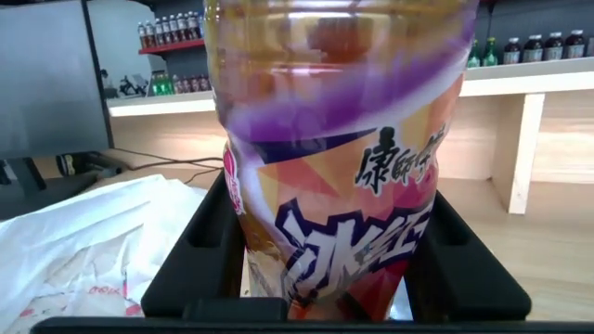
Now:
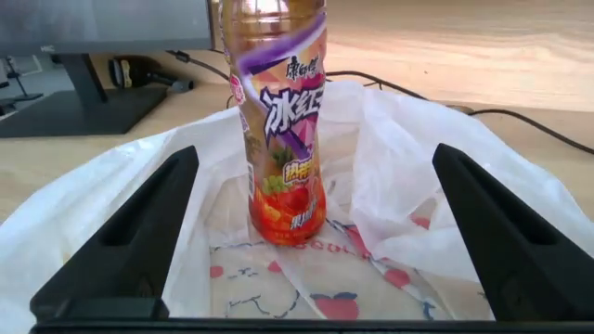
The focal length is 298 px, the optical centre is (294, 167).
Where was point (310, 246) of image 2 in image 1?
out of view
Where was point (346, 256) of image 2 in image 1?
out of view
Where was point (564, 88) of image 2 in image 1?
out of view
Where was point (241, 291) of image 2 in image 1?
out of view
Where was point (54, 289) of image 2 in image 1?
on the gripper
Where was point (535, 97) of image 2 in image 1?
out of view
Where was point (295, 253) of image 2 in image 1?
out of view
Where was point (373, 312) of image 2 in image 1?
out of view
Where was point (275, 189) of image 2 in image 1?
out of view
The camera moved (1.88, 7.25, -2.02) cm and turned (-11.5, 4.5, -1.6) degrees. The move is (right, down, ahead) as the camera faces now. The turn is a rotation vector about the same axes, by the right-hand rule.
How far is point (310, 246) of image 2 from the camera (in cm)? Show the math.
Same point in image 1: out of view, so can't triangulate
Estimated depth ≈ 23.7 cm
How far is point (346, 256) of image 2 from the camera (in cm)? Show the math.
Same point in image 1: out of view, so can't triangulate
Estimated depth ≈ 22.7 cm
